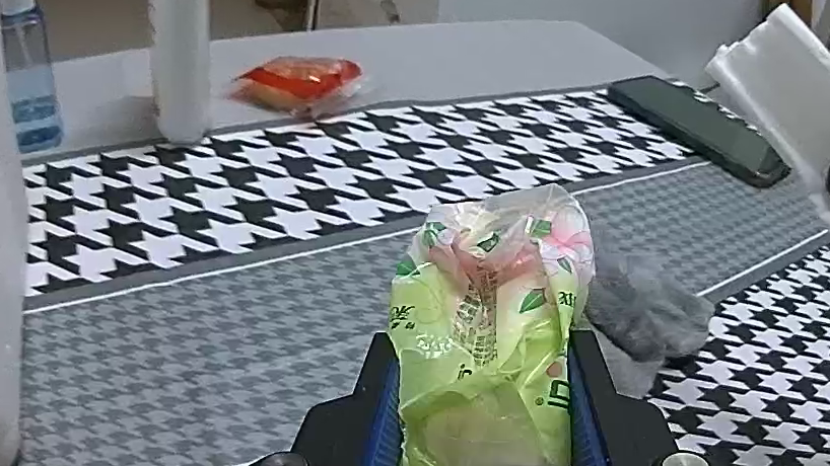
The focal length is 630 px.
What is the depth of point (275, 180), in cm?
34.4
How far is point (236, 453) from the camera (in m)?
0.199
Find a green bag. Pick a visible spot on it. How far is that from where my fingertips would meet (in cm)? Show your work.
Where the fingertips would meet: pixel (480, 351), depth ≈ 13.1 cm
Green bag: pixel (490, 286), depth ≈ 12.6 cm
Forward = object depth - fingertip depth = 12.6 - 13.1 = -0.5 cm
Right of the fingertips ≈ 0.2 cm
Down from the fingertips ≈ -1.5 cm
Straight-line distance = sqrt(forward^2 + right^2 + down^2) = sqrt((-0.5)^2 + 0.2^2 + (-1.5)^2) = 1.6 cm
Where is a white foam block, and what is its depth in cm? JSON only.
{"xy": [783, 80], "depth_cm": 20.1}
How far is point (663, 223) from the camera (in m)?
0.381
